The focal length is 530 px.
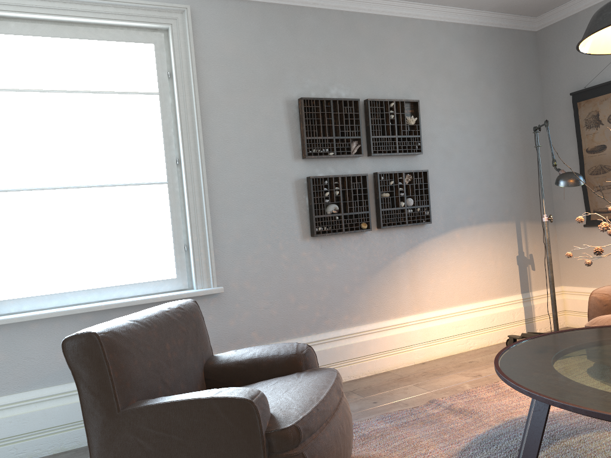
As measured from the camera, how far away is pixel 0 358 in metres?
2.83

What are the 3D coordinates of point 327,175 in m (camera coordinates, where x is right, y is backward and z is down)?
(0.16, -3.75, -0.36)

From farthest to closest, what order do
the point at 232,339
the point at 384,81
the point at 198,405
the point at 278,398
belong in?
the point at 384,81
the point at 232,339
the point at 278,398
the point at 198,405

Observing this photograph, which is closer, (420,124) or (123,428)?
(123,428)

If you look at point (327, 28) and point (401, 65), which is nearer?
point (327, 28)

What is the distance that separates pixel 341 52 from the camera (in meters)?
3.85

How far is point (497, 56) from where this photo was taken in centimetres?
453

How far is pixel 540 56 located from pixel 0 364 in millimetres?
4759

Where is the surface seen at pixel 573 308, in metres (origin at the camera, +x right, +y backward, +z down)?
(2.33, -4.61, 0.72)

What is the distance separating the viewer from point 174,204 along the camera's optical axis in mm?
3308

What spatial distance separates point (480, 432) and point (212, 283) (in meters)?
1.73

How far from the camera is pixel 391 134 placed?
13.1ft

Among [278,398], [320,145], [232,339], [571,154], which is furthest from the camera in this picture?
[571,154]

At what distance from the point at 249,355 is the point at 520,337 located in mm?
2319

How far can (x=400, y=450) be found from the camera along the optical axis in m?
2.44

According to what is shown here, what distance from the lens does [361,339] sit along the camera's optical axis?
377cm

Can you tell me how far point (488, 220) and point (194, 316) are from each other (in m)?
2.80

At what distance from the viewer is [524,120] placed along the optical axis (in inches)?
182

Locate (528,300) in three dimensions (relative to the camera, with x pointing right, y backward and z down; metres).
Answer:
(1.90, -4.52, 0.64)

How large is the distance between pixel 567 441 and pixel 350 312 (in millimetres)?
1681

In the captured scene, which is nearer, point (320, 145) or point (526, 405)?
point (526, 405)

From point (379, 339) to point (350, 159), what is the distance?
1316mm

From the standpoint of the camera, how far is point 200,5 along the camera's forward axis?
3.41 m
